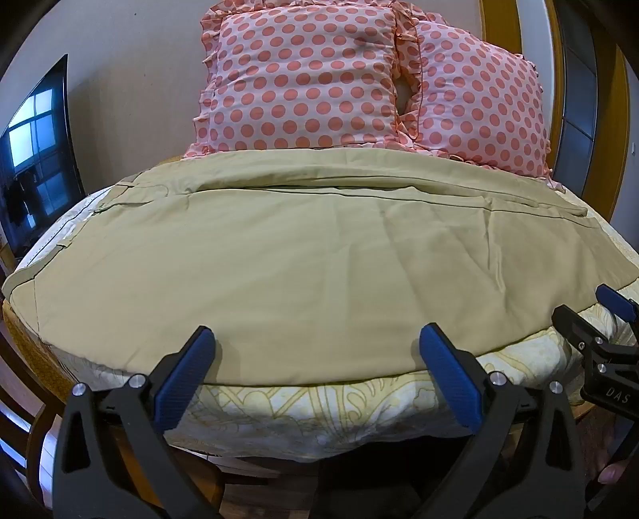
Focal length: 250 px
From the viewpoint of this photo, the point at (442,266) is 15.5 cm away.
From the viewpoint of this photo, the point at (140,140) is 54.4 cm away.
From the viewpoint of this photo, the point at (178,137) is 55.6 cm away.
